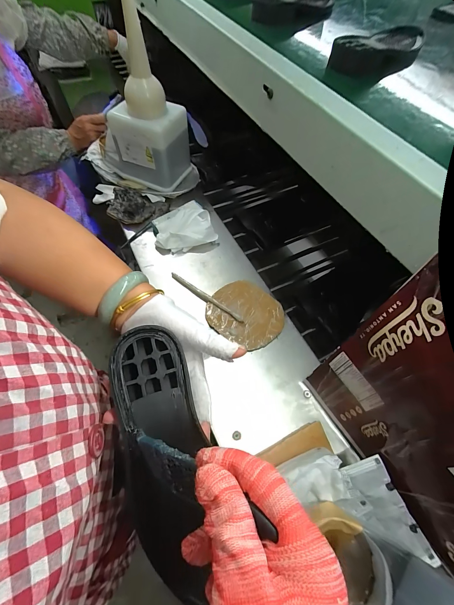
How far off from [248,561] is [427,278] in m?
0.273

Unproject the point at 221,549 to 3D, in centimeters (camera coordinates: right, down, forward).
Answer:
(-0.3, 11.7, 12.3)

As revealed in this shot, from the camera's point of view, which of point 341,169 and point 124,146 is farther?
point 124,146

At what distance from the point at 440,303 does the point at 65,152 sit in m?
0.961

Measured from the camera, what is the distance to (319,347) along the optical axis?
57.4 cm

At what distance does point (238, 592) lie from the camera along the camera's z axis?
11.0 cm

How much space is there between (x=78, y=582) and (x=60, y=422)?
0.458 ft

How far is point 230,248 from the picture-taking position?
654 mm

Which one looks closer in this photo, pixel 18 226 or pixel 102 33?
pixel 18 226

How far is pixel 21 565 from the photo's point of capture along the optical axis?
0.135 metres

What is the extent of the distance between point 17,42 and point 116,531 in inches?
48.36

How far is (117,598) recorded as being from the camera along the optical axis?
85.8 centimetres

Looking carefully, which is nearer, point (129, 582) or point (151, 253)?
point (151, 253)

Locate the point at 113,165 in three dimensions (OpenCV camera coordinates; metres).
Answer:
(-0.315, -0.379, 0.718)

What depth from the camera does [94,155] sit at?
74.6cm

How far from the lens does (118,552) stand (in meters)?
0.293

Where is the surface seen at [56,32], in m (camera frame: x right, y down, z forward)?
(-0.589, -0.933, 0.899)

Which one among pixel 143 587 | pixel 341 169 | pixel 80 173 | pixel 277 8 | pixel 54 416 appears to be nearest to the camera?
pixel 54 416

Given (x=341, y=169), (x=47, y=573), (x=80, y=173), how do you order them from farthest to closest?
1. (x=80, y=173)
2. (x=341, y=169)
3. (x=47, y=573)

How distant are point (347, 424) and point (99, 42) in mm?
1452

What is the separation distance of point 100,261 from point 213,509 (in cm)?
23.3

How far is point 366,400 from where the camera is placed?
0.363 meters

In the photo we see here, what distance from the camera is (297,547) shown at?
11.9cm
